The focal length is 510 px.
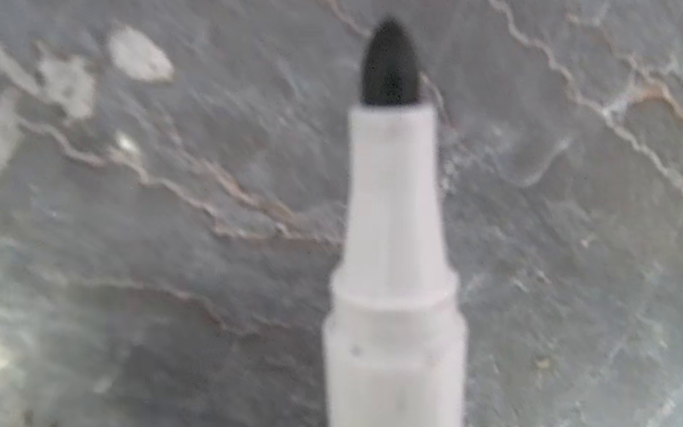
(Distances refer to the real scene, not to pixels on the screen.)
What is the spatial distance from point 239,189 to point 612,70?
2.66 inches

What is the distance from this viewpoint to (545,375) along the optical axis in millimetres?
99

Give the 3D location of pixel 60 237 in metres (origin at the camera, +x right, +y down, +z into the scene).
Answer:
(-0.038, 0.003, 0.073)

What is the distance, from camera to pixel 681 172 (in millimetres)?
98

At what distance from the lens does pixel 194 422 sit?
0.272 ft

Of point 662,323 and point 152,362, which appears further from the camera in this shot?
point 662,323

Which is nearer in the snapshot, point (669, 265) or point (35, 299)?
point (35, 299)

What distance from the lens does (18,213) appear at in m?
0.07

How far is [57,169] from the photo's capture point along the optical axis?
7.2 centimetres

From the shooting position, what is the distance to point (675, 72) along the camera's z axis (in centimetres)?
9.3

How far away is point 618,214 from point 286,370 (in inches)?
2.70

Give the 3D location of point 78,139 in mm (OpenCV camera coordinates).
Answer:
(-34, -9, 71)

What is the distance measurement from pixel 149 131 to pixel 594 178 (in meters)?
0.08

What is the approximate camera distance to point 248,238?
3.12 inches

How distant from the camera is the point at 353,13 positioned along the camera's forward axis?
3.02 inches

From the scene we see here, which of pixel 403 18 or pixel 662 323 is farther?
pixel 662 323

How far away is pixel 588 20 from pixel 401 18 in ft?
0.11

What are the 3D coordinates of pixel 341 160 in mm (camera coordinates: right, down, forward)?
(0, -7, 81)

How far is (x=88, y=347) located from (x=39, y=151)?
0.03 meters

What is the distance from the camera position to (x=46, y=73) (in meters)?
0.07
